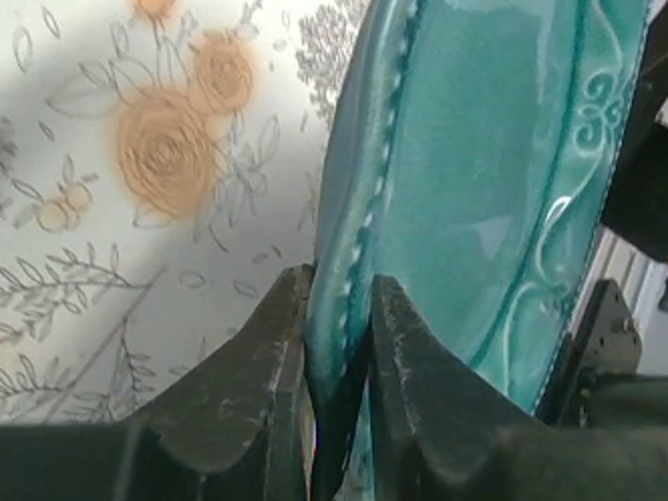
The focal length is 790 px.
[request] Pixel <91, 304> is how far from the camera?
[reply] 240 mm
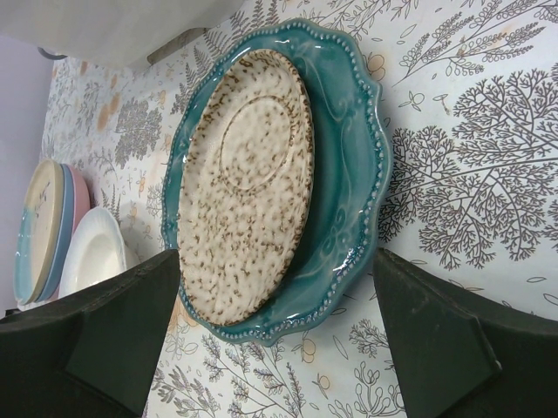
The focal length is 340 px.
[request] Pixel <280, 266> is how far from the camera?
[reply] 186 mm
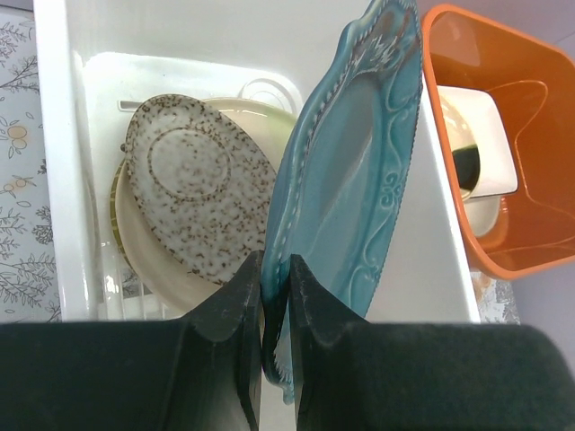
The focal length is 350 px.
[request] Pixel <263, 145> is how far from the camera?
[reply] 324 mm
